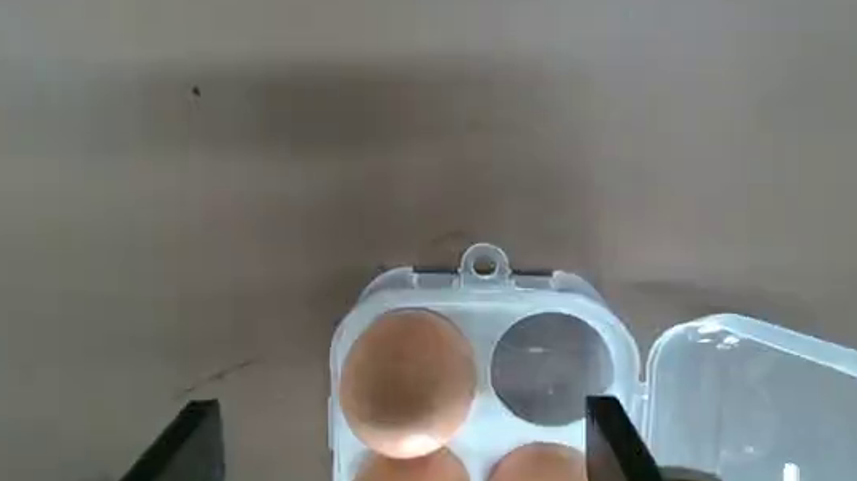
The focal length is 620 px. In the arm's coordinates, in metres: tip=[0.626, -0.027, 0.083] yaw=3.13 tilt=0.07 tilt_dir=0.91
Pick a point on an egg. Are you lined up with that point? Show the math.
Egg: at (406, 383)
Going straight down, the gripper lands at: (420, 344)
Error right in the image: about -0.003 m
Error up in the image: about -0.009 m
Image right, in the arm's axes = (cos(yaw), sin(yaw)) = (cos(3.13), sin(3.13)) = (-1.000, 0.012)
Image up, in the arm's axes = (-sin(yaw), cos(yaw)) = (-0.012, -1.000)
Move = error right * image right + error up * image up = -0.003 * (-1.000, 0.012) + (-0.009) * (-0.012, -1.000) = (0.003, 0.009) m
New position = tip + move = (0.626, -0.027) + (0.003, 0.009) = (0.629, -0.018) m
Length of the move = sqrt(0.003^2 + 0.009^2) = 0.009 m
Lined up (within 0.02 m)? 0.009 < 0.02, so yes
